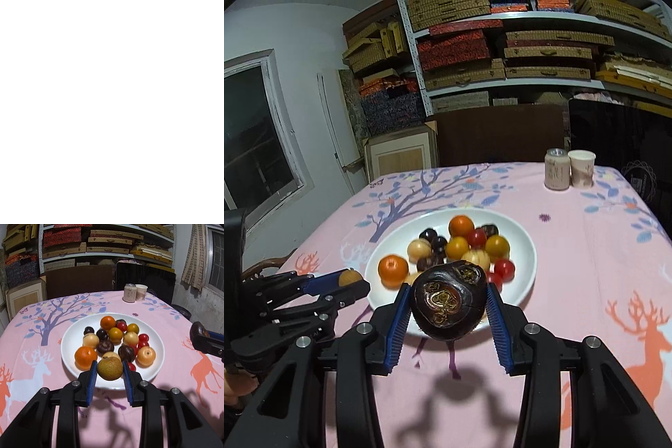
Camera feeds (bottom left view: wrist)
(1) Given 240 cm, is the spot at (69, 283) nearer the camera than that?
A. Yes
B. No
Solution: A. Yes
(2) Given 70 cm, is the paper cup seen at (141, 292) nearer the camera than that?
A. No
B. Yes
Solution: B. Yes
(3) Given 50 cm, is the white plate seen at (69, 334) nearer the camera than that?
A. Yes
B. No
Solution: A. Yes
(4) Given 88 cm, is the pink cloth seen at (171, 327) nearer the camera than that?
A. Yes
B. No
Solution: A. Yes
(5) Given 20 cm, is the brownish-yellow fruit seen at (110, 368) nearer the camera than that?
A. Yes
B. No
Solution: A. Yes
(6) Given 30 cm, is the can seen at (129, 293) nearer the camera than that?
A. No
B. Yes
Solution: A. No
